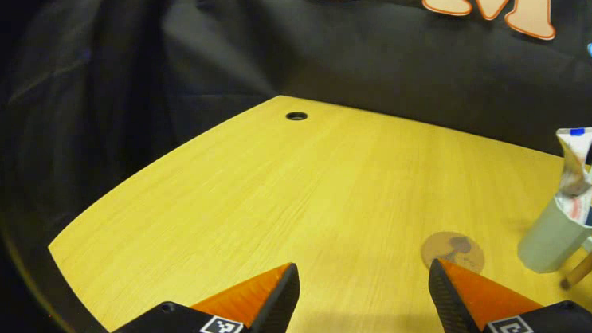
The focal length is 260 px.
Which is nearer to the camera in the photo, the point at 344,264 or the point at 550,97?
the point at 344,264

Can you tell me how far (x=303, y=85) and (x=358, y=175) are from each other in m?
0.402

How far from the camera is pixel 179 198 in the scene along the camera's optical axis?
339mm

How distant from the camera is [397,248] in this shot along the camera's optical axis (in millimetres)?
258

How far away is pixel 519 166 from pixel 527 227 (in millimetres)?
236

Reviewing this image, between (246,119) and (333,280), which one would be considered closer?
(333,280)

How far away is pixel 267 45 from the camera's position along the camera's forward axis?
24.99 inches

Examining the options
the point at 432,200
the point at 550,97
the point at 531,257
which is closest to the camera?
the point at 531,257

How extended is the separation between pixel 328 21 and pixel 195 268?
0.623 metres

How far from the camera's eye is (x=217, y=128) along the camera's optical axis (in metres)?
0.541

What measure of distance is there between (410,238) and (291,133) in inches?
13.26

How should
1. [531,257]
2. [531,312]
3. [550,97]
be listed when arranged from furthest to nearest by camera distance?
[550,97]
[531,257]
[531,312]

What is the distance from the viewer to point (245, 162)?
42.1 centimetres

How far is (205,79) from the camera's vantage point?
0.684 m

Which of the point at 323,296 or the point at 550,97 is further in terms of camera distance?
the point at 550,97

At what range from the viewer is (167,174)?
1.275 ft

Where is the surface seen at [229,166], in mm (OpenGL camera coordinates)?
(-111, 0, -411)

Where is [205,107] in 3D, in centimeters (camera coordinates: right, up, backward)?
(-28.5, 19.7, -73.3)

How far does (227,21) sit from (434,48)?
556 millimetres

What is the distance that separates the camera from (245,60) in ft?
2.155

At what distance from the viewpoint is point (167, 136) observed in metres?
0.782

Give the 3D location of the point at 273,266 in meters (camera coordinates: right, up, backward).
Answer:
(-0.029, -0.116, -0.247)

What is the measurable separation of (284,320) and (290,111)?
58.2cm
